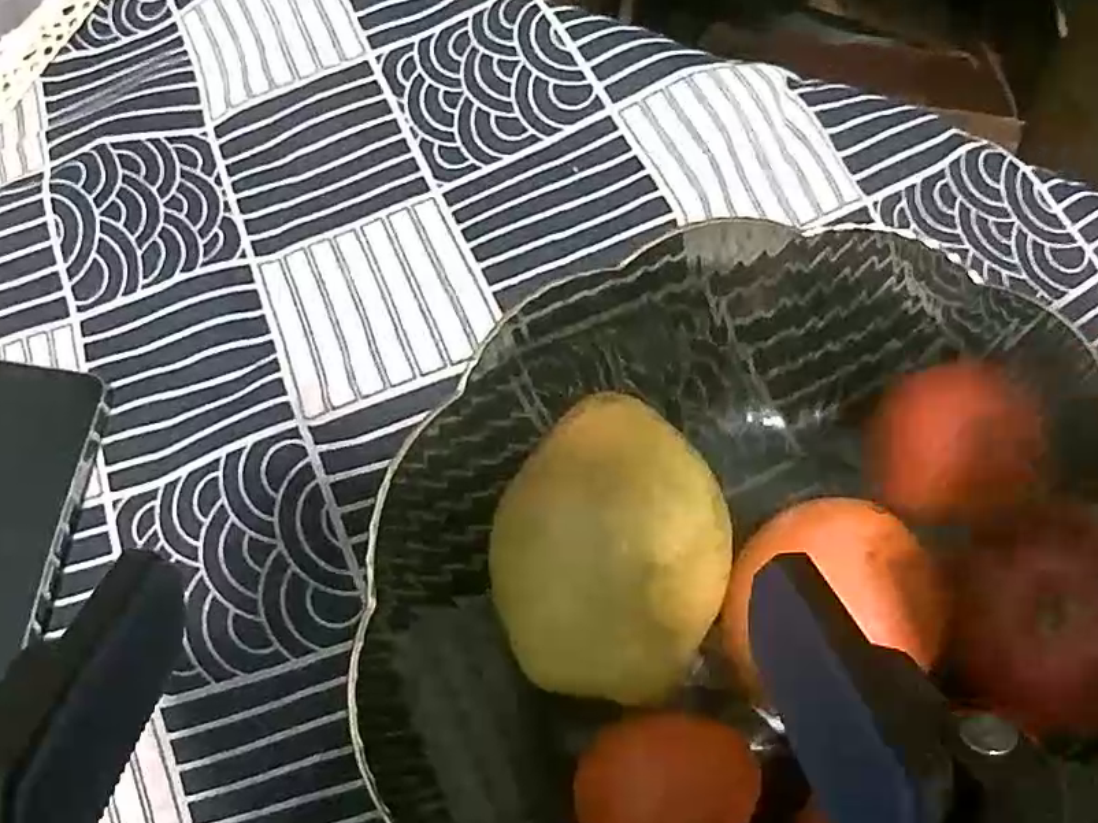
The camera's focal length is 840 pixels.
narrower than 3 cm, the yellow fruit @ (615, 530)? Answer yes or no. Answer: No
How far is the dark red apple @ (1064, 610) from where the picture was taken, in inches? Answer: Roughly 6.3 in from the viewpoint.
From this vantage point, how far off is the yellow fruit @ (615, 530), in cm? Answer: Around 19.3 cm.
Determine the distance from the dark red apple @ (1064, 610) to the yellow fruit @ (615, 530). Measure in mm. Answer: Best guess: 120 mm.
